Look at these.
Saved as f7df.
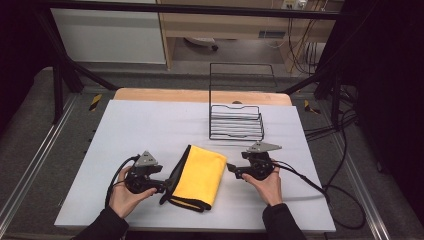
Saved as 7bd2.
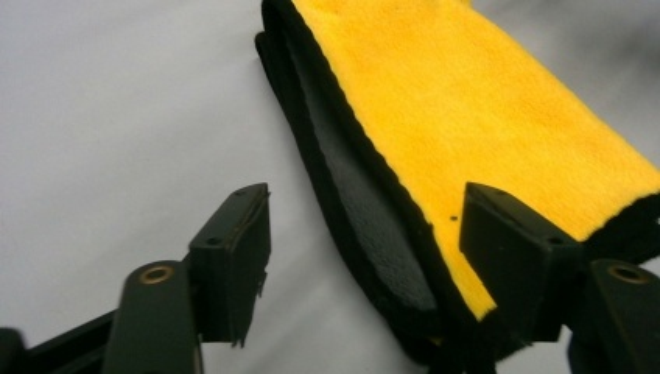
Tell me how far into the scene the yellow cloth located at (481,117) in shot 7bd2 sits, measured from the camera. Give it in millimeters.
176
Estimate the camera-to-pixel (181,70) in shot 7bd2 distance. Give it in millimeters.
194
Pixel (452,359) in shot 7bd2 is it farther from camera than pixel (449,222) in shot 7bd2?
no
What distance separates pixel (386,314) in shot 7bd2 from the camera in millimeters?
139
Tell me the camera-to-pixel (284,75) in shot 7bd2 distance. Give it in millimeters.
183
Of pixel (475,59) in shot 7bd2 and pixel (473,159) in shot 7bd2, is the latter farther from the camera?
no
